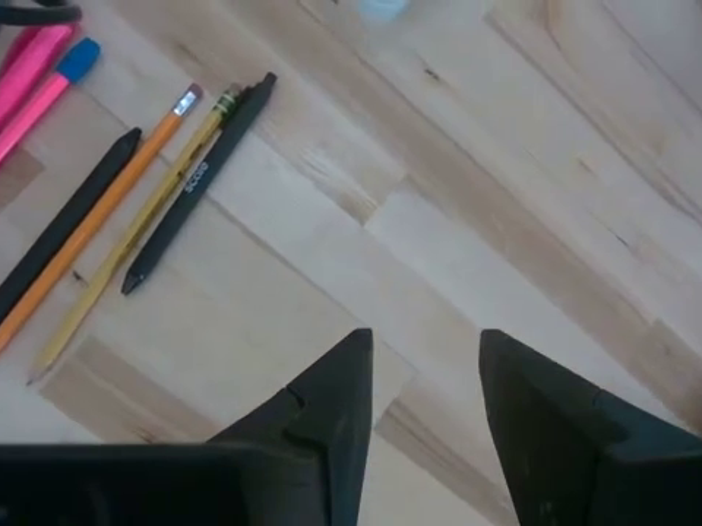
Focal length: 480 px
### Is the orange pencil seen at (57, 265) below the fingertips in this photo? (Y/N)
N

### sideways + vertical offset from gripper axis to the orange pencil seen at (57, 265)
179 millimeters to the left and 29 millimeters down

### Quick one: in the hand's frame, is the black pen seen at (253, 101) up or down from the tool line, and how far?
49 millimeters up

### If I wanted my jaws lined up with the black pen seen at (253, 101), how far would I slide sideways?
84 millimeters to the left

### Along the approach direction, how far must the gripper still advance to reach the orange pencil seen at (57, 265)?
131 millimeters

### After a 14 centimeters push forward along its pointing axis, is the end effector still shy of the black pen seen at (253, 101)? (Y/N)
Y

